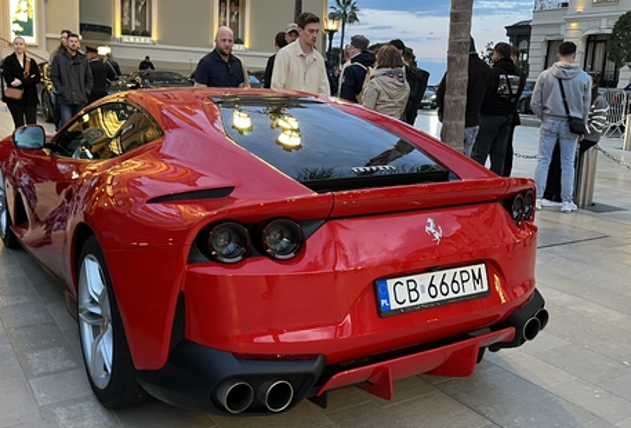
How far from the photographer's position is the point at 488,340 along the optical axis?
280cm

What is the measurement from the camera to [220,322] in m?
2.32

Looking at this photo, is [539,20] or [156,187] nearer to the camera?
[156,187]

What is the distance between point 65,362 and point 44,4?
21.4 meters

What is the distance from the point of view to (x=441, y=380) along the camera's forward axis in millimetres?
3422

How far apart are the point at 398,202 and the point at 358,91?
4913 millimetres

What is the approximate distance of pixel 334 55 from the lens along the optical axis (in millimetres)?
68989

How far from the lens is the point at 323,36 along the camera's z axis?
29.4 meters

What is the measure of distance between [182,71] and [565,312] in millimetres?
23387

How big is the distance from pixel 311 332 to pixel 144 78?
1522cm

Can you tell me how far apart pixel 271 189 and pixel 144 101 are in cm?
133

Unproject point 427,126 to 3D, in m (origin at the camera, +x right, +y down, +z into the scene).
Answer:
(3.40, -2.67, 20.92)

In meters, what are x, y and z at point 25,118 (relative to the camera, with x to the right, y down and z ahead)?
(-4.62, -1.53, 10.92)

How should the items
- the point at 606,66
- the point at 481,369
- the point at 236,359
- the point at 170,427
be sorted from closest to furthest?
1. the point at 236,359
2. the point at 170,427
3. the point at 481,369
4. the point at 606,66

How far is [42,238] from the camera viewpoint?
3.97m

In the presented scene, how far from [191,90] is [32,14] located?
20820mm

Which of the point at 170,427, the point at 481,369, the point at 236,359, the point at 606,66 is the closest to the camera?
the point at 236,359

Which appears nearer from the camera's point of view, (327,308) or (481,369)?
(327,308)

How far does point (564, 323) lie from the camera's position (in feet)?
14.1

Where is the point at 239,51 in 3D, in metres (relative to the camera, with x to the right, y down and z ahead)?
(-3.06, -6.53, 27.60)

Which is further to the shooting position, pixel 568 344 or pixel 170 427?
pixel 568 344

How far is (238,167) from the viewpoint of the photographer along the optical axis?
264cm

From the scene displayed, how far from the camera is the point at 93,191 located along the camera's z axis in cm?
302
